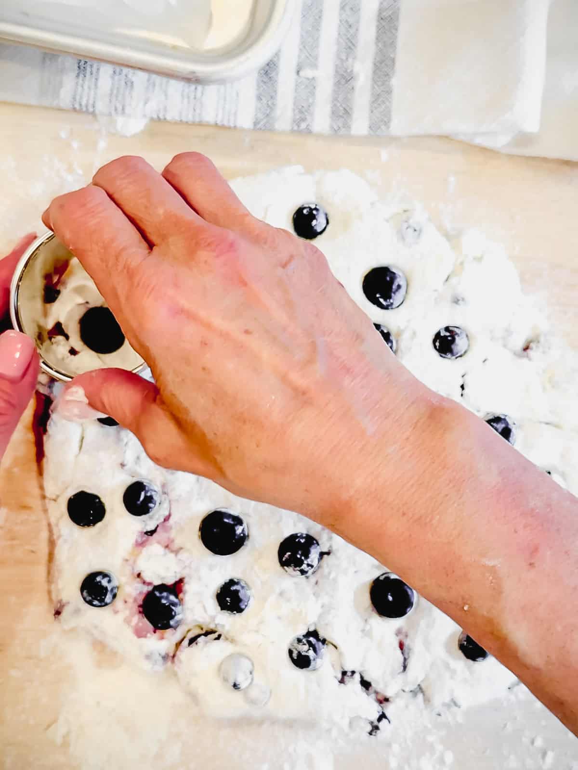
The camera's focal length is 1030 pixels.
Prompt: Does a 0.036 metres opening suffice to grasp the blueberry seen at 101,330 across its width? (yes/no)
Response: yes

